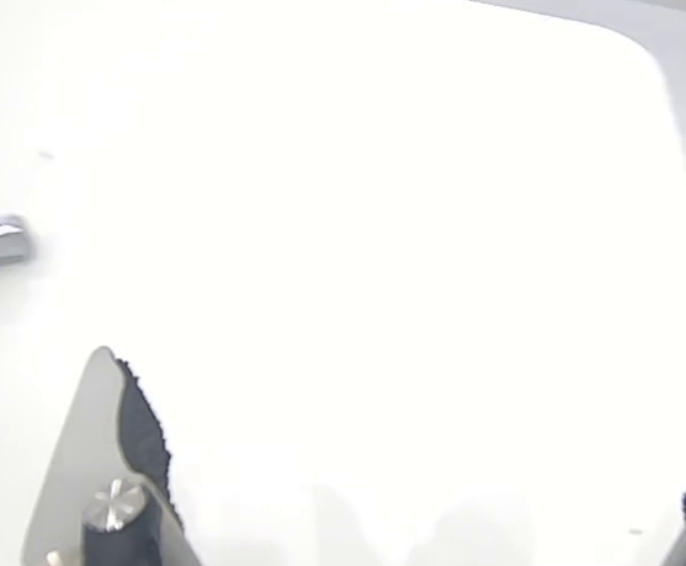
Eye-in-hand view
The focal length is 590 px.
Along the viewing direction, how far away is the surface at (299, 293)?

Approximately 27.3 cm

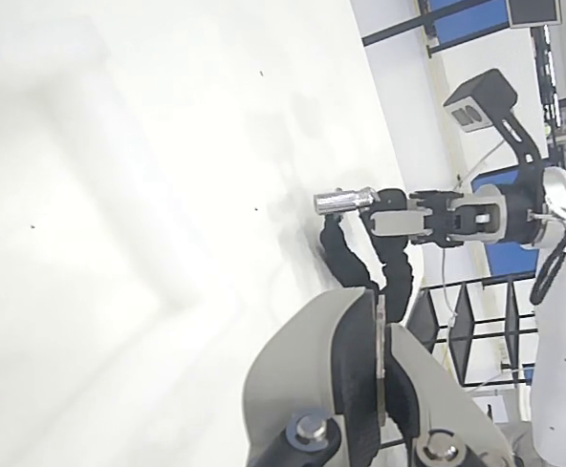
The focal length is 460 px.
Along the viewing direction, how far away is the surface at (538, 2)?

Approximately 216.5 cm

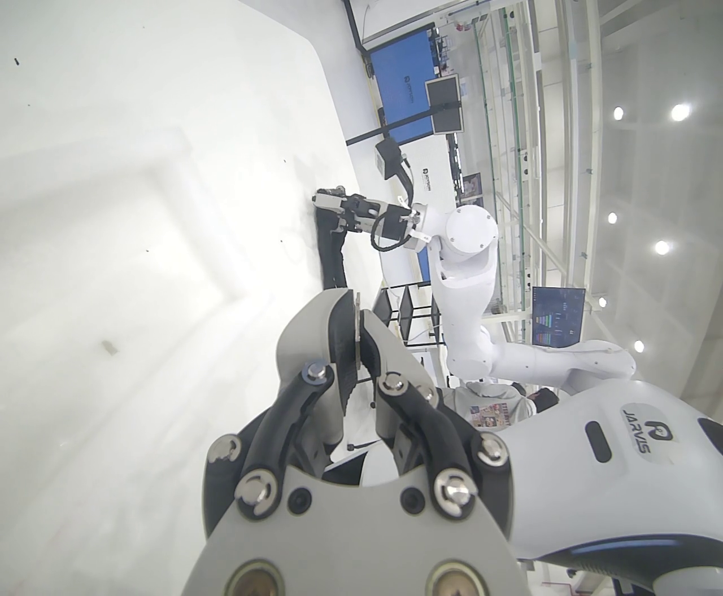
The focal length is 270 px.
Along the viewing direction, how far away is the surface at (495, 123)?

Approximately 569.6 cm

